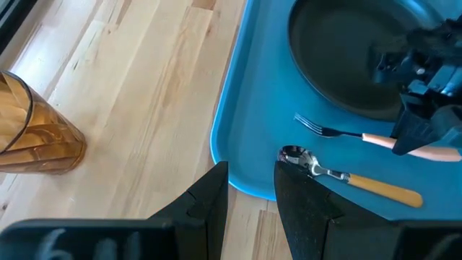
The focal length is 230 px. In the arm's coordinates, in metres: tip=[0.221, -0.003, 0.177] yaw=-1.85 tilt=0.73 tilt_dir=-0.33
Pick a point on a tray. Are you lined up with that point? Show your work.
Tray: at (267, 93)
Spot straight below the gripper: (234, 206)
Error right in the image ≈ 0.048 m
Error up in the image ≈ 0.156 m
Image right, in the arm's axes = (cos(yaw), sin(yaw)) = (cos(-1.85), sin(-1.85)) = (-0.276, -0.961)
Image up, in the arm's axes = (-sin(yaw), cos(yaw)) = (0.961, -0.276)
Move = error right × image right + error up × image up = 0.048 × (-0.276, -0.961) + 0.156 × (0.961, -0.276) = (0.137, -0.089) m
Target = tip + move = (0.221, -0.003) + (0.137, -0.089) = (0.358, -0.092) m
Distance to move = √(0.137² + (-0.089)²) = 0.163 m
Lined up (within 0.02 m)? 0.163 ≥ 0.02, so no
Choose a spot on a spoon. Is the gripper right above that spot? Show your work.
Spoon: at (294, 155)
Spot straight below the gripper: (234, 206)
Error right in the image ≈ 0.074 m
Error up in the image ≈ 0.059 m
Image right, in the arm's axes = (cos(yaw), sin(yaw)) = (cos(-1.85), sin(-1.85)) = (-0.276, -0.961)
Image up, in the arm's axes = (-sin(yaw), cos(yaw)) = (0.961, -0.276)
Move = error right × image right + error up × image up = 0.074 × (-0.276, -0.961) + 0.059 × (0.961, -0.276) = (0.036, -0.087) m
Target = tip + move = (0.221, -0.003) + (0.036, -0.087) = (0.257, -0.090) m
Distance to move = √(0.036² + (-0.087)²) = 0.094 m
Lined up (within 0.02 m)? 0.094 ≥ 0.02, so no
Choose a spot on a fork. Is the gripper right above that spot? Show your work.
Fork: at (434, 154)
Spot straight below the gripper: (234, 206)
Error right in the image ≈ 0.241 m
Error up in the image ≈ 0.056 m
Image right, in the arm's axes = (cos(yaw), sin(yaw)) = (cos(-1.85), sin(-1.85)) = (-0.276, -0.961)
Image up, in the arm's axes = (-sin(yaw), cos(yaw)) = (0.961, -0.276)
Move = error right × image right + error up × image up = 0.241 × (-0.276, -0.961) + 0.056 × (0.961, -0.276) = (-0.013, -0.247) m
Target = tip + move = (0.221, -0.003) + (-0.013, -0.247) = (0.208, -0.250) m
Distance to move = √((-0.013)² + (-0.247)²) = 0.247 m
Lined up (within 0.02 m)? 0.247 ≥ 0.02, so no
